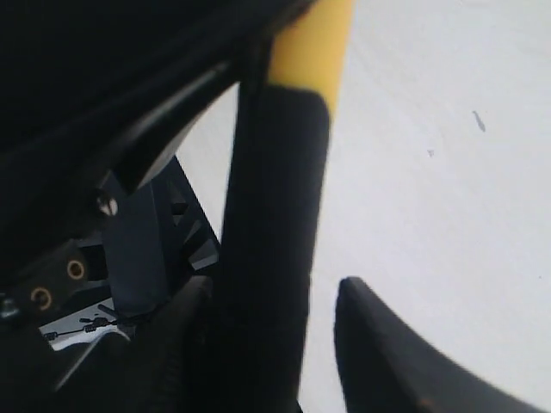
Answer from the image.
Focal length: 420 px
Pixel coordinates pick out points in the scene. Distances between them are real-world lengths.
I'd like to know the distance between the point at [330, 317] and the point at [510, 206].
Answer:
13.7 centimetres
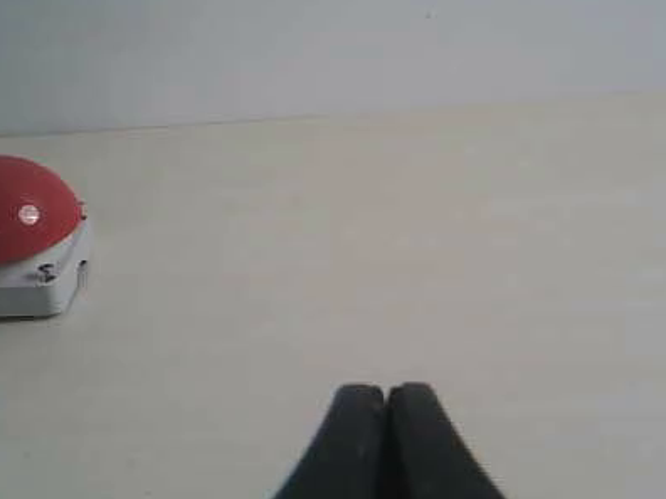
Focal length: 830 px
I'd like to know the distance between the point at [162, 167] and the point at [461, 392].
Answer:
32.1 centimetres
